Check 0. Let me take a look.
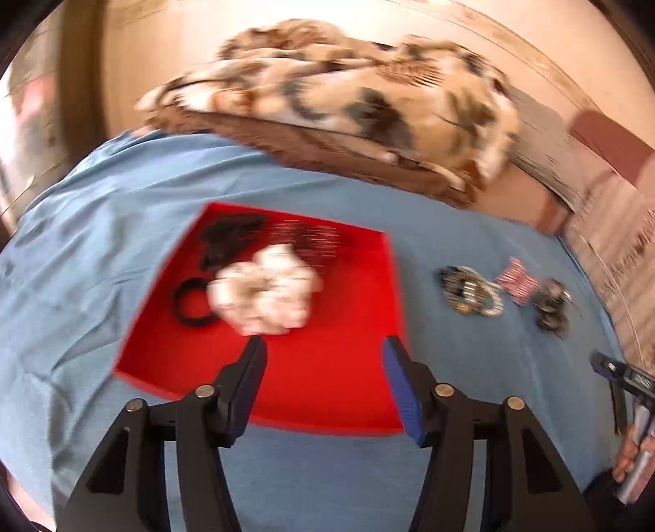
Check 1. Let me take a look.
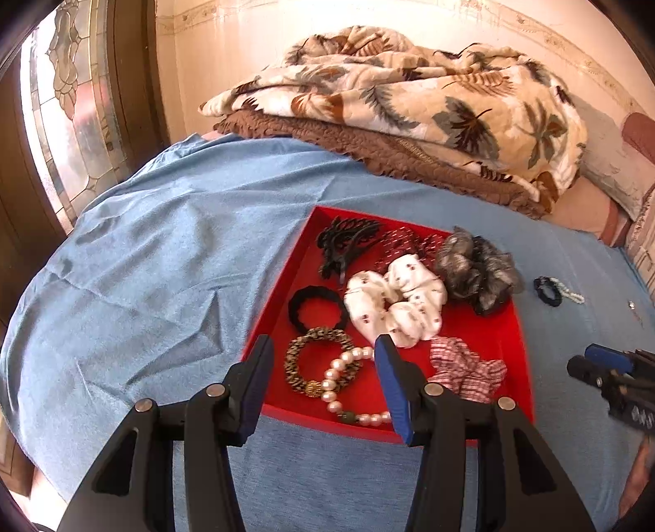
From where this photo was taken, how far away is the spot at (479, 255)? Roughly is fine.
approximately 0.23 m
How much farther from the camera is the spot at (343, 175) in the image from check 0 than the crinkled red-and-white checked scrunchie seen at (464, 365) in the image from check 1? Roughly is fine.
0.33 m
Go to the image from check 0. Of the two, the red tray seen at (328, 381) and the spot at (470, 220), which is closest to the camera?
the red tray seen at (328, 381)
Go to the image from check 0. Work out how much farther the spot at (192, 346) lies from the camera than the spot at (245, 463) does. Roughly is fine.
approximately 0.05 m
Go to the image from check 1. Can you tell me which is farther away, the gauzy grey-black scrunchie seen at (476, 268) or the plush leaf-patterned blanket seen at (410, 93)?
the plush leaf-patterned blanket
